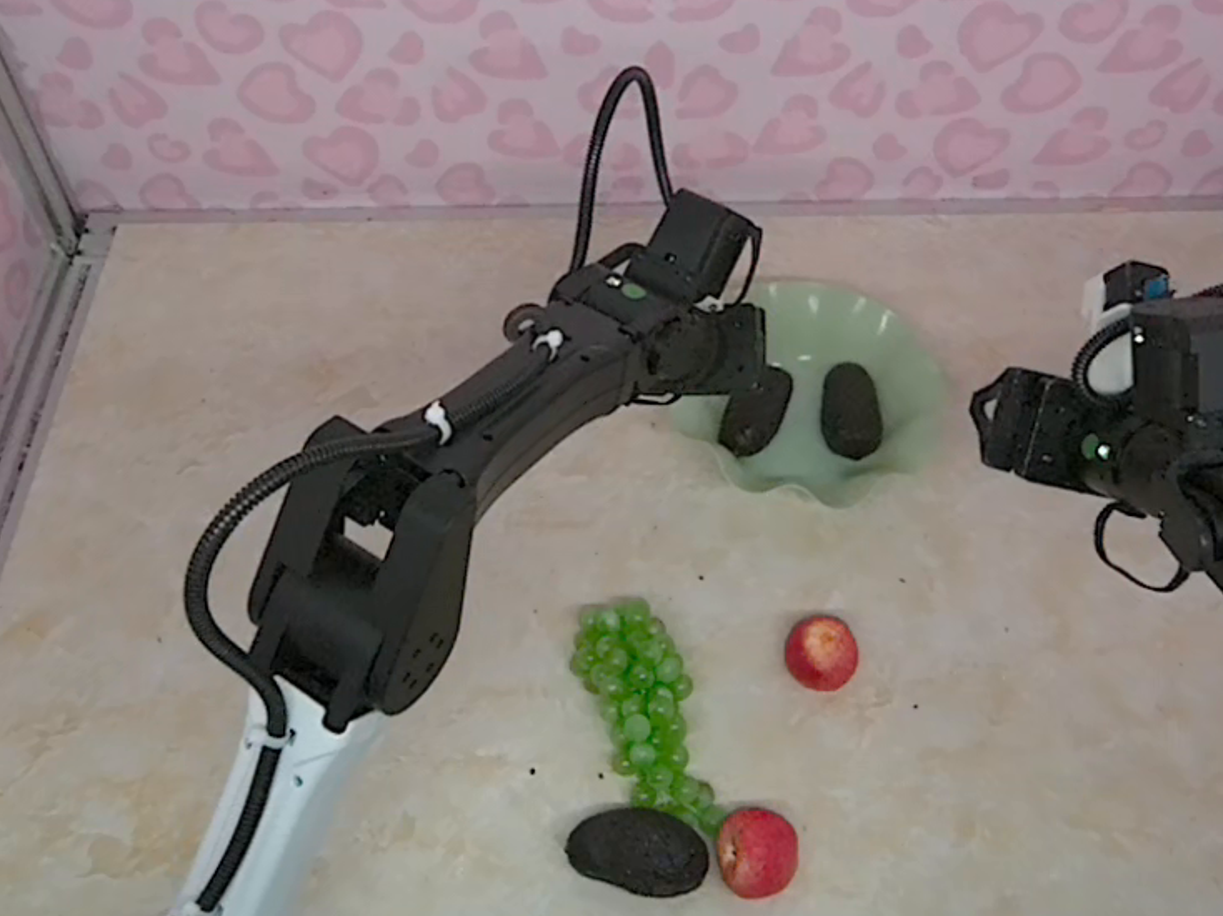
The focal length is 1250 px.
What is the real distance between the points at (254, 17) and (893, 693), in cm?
77.3
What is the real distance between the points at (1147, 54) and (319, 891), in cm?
97.4
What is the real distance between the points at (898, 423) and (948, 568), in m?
0.125
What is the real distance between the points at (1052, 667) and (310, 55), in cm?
80.7
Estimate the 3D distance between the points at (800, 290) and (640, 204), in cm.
24.0
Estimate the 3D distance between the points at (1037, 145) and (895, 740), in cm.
60.7
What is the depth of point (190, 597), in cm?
53.6
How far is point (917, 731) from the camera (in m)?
0.903
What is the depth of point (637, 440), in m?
1.065
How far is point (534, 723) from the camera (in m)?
0.907
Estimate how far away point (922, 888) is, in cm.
83.0
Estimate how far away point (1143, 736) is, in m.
0.896
